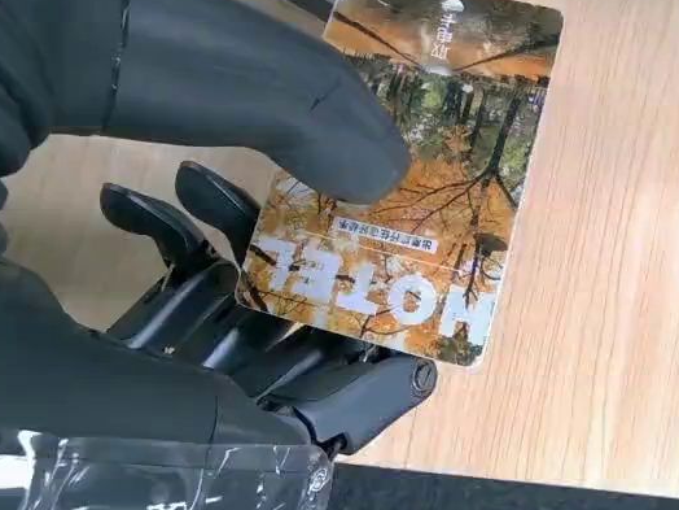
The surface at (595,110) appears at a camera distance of 24.4 cm.
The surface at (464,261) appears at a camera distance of 11.5 cm.
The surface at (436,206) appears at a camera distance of 11.8 cm.
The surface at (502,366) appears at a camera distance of 22.1 cm.
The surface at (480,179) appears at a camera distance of 11.6 cm.
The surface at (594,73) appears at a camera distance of 24.4 cm.
